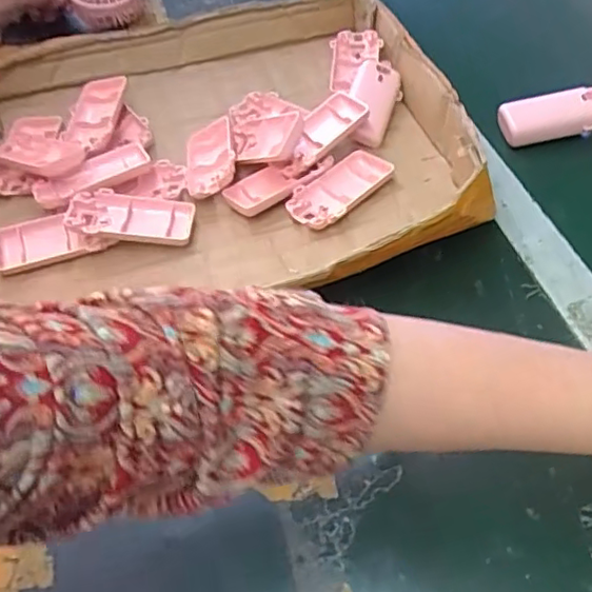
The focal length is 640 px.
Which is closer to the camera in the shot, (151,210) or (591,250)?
(151,210)

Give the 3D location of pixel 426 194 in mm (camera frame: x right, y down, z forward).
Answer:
(114, -89, 549)

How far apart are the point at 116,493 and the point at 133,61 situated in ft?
1.911

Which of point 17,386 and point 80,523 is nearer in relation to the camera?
point 17,386

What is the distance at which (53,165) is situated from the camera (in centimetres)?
57.7

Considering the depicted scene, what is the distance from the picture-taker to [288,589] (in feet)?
1.214

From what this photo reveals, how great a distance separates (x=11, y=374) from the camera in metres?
0.221

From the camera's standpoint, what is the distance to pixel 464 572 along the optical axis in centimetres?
36.2

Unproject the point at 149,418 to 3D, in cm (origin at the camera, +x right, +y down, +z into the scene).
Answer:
(-5.4, 4.5, 24.7)

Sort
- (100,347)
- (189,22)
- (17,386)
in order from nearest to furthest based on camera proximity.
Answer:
(17,386)
(100,347)
(189,22)

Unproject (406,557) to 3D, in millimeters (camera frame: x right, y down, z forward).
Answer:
(64, 149, 371)

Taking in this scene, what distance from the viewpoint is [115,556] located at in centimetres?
39.7

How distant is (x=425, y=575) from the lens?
364 mm

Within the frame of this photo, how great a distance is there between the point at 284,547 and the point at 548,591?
0.149m

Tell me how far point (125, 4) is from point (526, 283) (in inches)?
23.65

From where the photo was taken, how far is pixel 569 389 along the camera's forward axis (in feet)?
0.915

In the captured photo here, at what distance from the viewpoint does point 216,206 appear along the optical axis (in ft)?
1.855

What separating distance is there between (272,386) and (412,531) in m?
0.165

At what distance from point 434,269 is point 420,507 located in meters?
0.193

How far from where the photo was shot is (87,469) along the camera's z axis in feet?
0.797

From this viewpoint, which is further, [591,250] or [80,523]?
[591,250]

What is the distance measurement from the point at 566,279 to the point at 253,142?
12.33 inches

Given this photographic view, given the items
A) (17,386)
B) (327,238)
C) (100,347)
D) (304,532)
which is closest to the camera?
(17,386)
